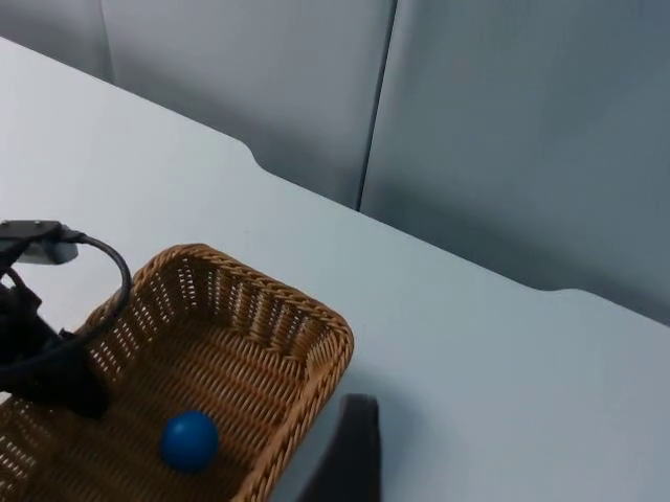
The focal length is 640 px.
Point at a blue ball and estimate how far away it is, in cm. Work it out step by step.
Location: (190, 439)
Edges: (189, 411), (189, 472)
Apparent size = 472 - 411 = 61 px
Real size ~ 4.5 cm
Depth = focal length * real size / apparent size = 640 * 4.5 / 61 = 47.2 cm
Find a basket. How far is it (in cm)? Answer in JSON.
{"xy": [215, 339], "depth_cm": 58.7}
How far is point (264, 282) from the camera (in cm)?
56.6
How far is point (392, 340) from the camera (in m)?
0.622
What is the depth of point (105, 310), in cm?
53.5
